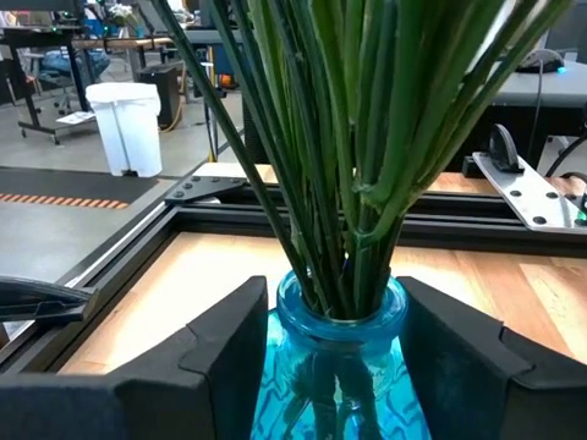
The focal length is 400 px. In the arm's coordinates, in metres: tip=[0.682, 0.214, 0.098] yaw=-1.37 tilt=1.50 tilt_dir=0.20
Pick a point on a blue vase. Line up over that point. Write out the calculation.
Blue vase: at (335, 392)
Where the gripper would land: below the image
Gap right in the image ≈ -0.001 m
Gap up in the image ≈ -0.020 m, after correcting for the viewing angle (in raw pixels, the point is above the landing spot)
Image right, in the arm's axes = (cos(yaw), sin(yaw)) = (cos(-1.37), sin(-1.37)) = (0.199, -0.980)
Image up, in the arm's axes = (-sin(yaw), cos(yaw)) = (0.980, 0.199)
Move = gap right × image right + gap up × image up = -0.001 × (0.199, -0.980) + (-0.020) × (0.980, 0.199) = (-0.020, -0.003) m
Target = tip + move = (0.682, 0.214) + (-0.020, -0.003) = (0.662, 0.211) m
Length of the move = √((-0.020)² + (-0.003)²) = 0.02022 m
Lined up before moving (within 0.02 m)? 0.02022 ≥ 0.02, so no
